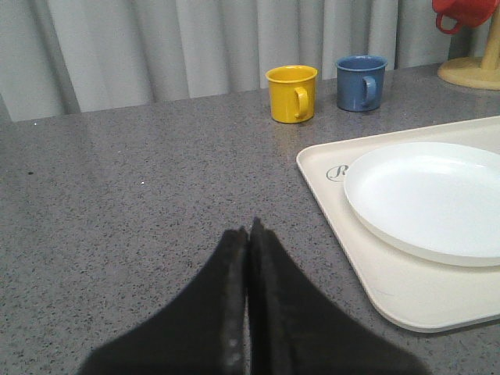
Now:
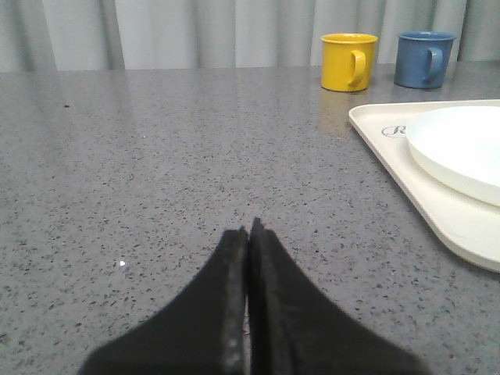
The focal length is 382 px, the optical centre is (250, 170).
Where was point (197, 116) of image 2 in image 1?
[159, 172]
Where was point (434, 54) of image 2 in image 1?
[369, 83]
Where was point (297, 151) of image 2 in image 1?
[253, 208]
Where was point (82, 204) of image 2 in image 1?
[66, 300]
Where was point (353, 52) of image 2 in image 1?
[296, 90]
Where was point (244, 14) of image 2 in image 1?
[192, 48]
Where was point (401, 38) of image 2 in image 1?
[338, 68]
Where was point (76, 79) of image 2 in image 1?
[33, 131]
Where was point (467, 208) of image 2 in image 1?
[395, 262]
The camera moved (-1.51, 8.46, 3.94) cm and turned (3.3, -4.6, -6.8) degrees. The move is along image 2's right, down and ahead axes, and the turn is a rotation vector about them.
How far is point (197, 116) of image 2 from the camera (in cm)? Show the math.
In image 1: (159, 172)
Lens distortion: small
Without the rotation = (159, 172) rotated by (-3.3, 4.6, 6.8) degrees = (190, 185)
Parallax in y = 185 - 116 = 69 px
Pixels from centre = 185 - 170 = 15 px
Depth = (focal length × move down - pixels from centre × move ahead) / parallax = (382 × 8.46 - 15 × 3.94) / 69 = (3231.72 - 59.1) / 69 = 3172.62 / 69 = 46.0 cm
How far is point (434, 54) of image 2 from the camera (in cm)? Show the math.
In image 1: (369, 83)
Lens distortion: small
Without the rotation = (369, 83) rotated by (-3.3, 4.6, 6.8) degrees = (411, 120)
Parallax in y = 120 - 54 = 66 px
Pixels from centre = 120 - 170 = -50 px
Depth = (focal length × move down - pixels from centre × move ahead) / parallax = (382 × 8.46 - (-50) × 3.94) / 66 = (3231.72 - (-197)) / 66 = 3428.72 / 66 = 52.0 cm
